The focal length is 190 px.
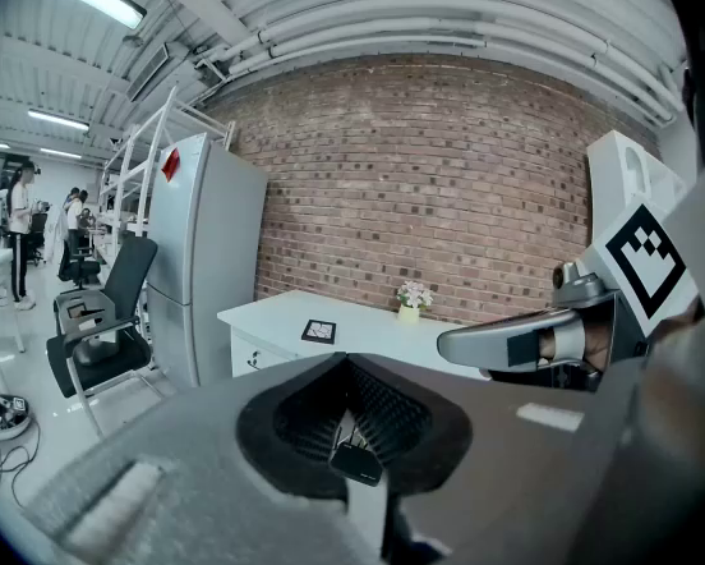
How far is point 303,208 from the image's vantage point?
113.5 centimetres

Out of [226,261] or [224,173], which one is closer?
[224,173]

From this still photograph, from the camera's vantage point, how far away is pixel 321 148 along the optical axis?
3.425ft

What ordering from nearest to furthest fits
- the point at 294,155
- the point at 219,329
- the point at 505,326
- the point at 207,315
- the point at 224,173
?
the point at 505,326, the point at 224,173, the point at 207,315, the point at 219,329, the point at 294,155

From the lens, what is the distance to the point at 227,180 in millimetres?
808

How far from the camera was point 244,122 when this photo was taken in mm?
1160

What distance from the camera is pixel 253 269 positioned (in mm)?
1190

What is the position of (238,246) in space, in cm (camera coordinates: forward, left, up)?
(100.9, 67.2, 20.5)

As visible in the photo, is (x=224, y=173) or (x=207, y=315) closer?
(x=224, y=173)

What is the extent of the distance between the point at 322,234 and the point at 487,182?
99.1 centimetres

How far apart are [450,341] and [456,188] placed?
41.46 inches

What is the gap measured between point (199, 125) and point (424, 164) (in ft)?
5.233

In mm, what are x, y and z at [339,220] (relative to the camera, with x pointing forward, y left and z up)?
(1088, 78, 364)

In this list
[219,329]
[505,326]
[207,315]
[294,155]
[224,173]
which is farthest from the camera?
[294,155]

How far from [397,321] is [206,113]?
2689 mm

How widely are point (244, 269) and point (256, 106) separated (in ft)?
4.566

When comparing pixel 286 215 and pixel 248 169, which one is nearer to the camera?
pixel 248 169

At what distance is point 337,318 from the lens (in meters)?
0.847

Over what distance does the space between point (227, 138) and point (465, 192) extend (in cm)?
177.3

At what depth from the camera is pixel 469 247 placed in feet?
3.049

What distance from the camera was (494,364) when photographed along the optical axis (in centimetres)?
11.4

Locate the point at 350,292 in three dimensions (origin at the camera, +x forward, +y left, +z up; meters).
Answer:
(1.132, 0.011, -0.057)

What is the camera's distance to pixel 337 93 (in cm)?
95.0
